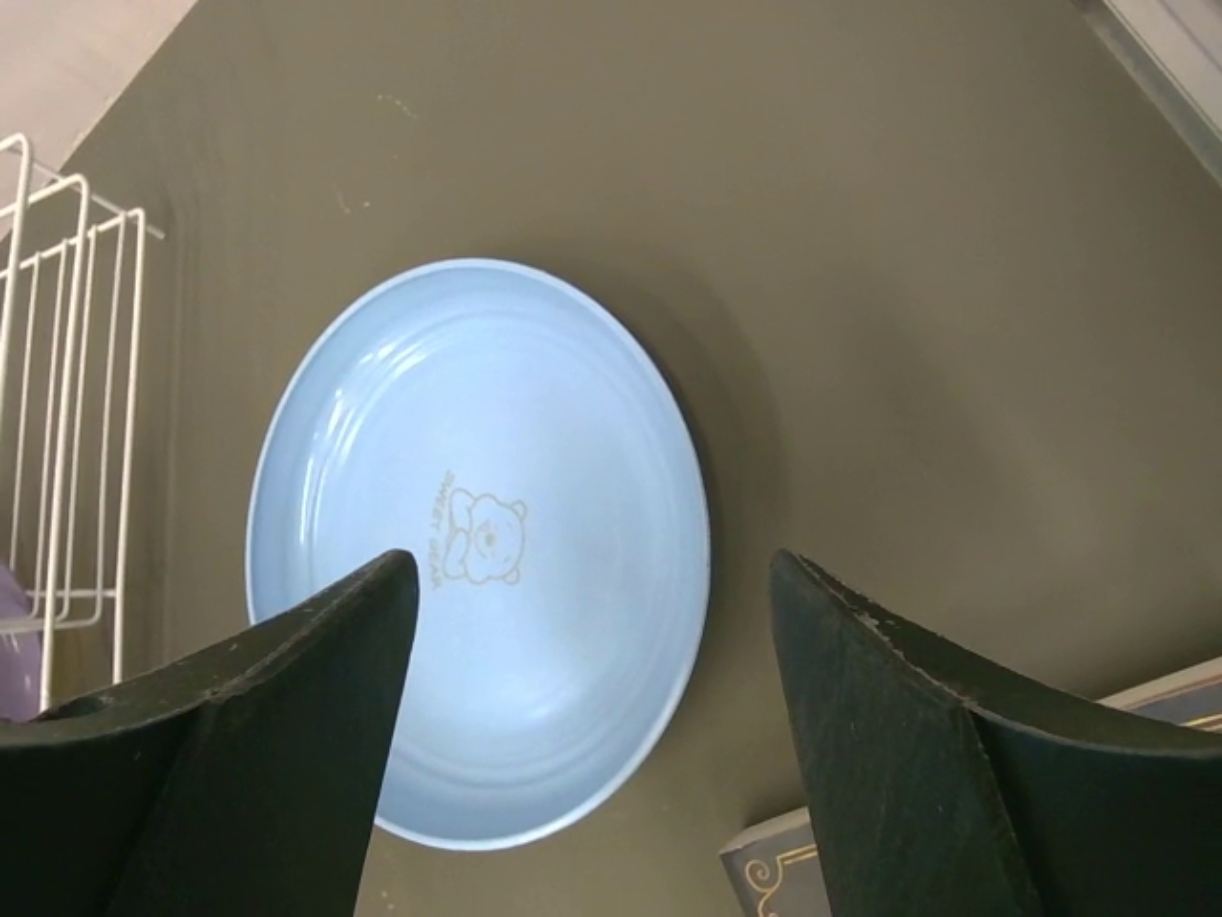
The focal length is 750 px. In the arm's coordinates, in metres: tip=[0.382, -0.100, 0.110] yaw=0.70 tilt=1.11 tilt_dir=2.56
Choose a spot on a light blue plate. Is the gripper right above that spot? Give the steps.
Light blue plate: pixel (478, 554)
Spot straight below the gripper: (746, 573)
Gap right in the picture ≈ -0.093 m
Gap up in the picture ≈ 0.005 m
Picture right, in the arm's axes = (cos(yaw), sin(yaw)) = (cos(0.70), sin(0.70)) = (0.765, 0.644)
Picture up, in the arm's axes = (-sin(yaw), cos(yaw)) = (-0.644, 0.765)
Move = gap right · picture right + gap up · picture up = -0.093 · (0.765, 0.644) + 0.005 · (-0.644, 0.765) = (-0.074, -0.056) m
Target = tip + move = (0.382, -0.100) + (-0.074, -0.056) = (0.308, -0.156) m
Distance to move = √((-0.074)² + (-0.056)²) = 0.093 m
Lined up (within 0.02 m)? 0.093 ≥ 0.02, so no
